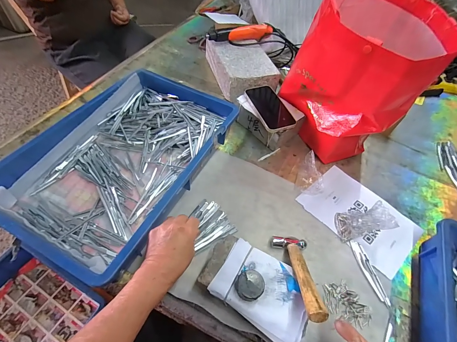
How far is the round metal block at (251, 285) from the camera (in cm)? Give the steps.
Edge pixels: (249, 268), (249, 301)
Actual span across the line of sight ≈ 4.7 cm
Span in pixels = 301 − 268 = 33 px
Focal length ≈ 240 px
Distance from the camera = focal length × actual span ÷ span in pixels = 240 × 4.7 ÷ 33 = 34.2 cm
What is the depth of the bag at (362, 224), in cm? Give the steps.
Edge pixels: (337, 234), (395, 217)
Actual span across the line of sight ≈ 11.4 cm
Span in pixels = √((395 − 337)² + (234 − 217)²) = 60 px
Distance from the camera = focal length × actual span ÷ span in pixels = 240 × 11.4 ÷ 60 = 45.6 cm
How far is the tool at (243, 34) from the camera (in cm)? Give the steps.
Edge pixels: (205, 36), (273, 31)
Actual span across the line of sight ≈ 19.9 cm
Span in pixels = √((273 − 205)² + (36 − 31)²) = 68 px
Distance from the camera = focal length × actual span ÷ span in pixels = 240 × 19.9 ÷ 68 = 70.2 cm
